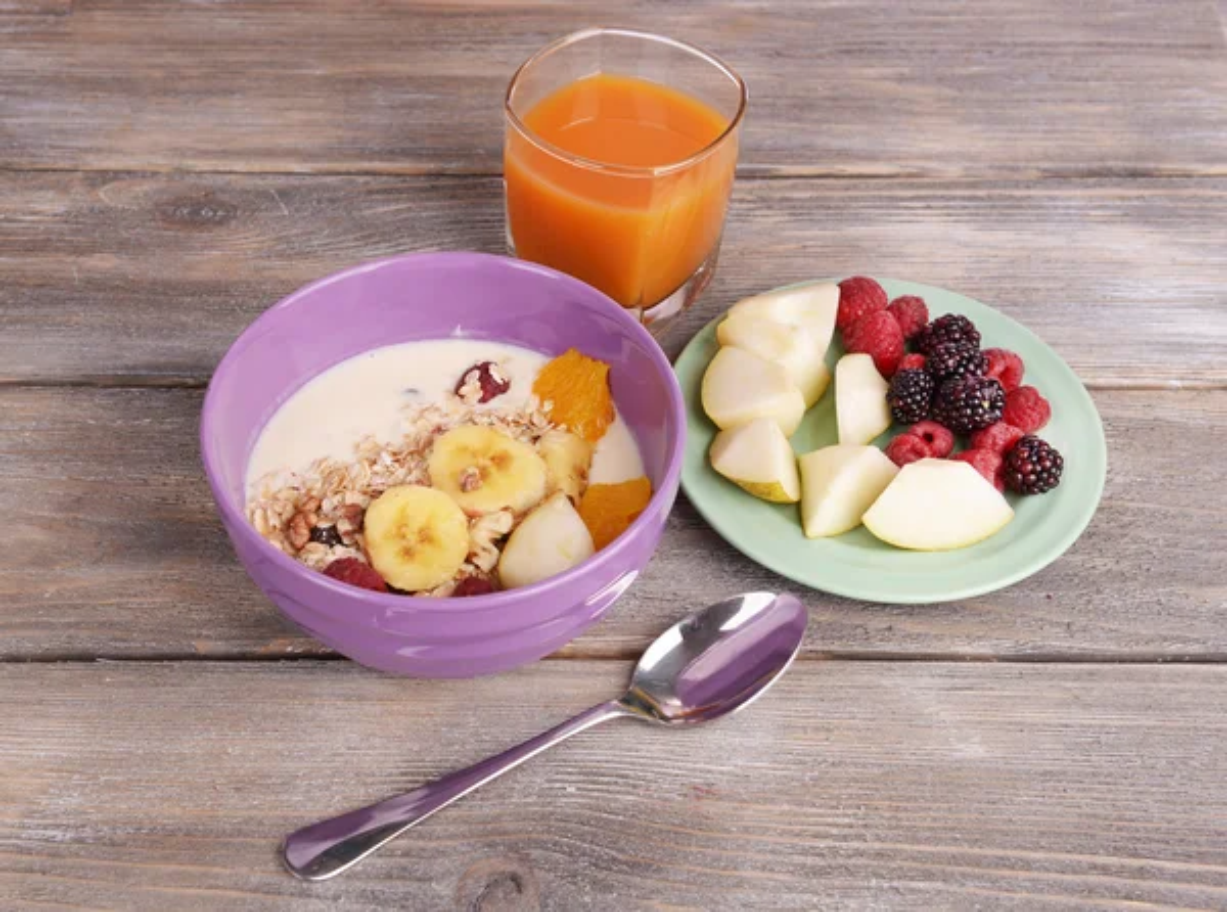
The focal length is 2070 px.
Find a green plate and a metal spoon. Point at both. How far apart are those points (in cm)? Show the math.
Green plate: pixel (874, 555), depth ≈ 64.5 cm
Metal spoon: pixel (655, 692), depth ≈ 61.7 cm
Offset in the image plane ≈ 7.9 cm
Depth offset = 64.5 - 61.7 = 2.8 cm
Total distance = sqrt(offset in the image plane^2 + depth offset^2) = sqrt(7.9^2 + 2.8^2) = 8.4 cm
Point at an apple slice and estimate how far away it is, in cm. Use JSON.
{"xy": [937, 508], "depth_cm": 64.6}
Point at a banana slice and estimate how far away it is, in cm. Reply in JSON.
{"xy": [487, 471], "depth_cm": 62.9}
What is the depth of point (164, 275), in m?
0.755
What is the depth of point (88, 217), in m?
0.776
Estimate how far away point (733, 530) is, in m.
0.647
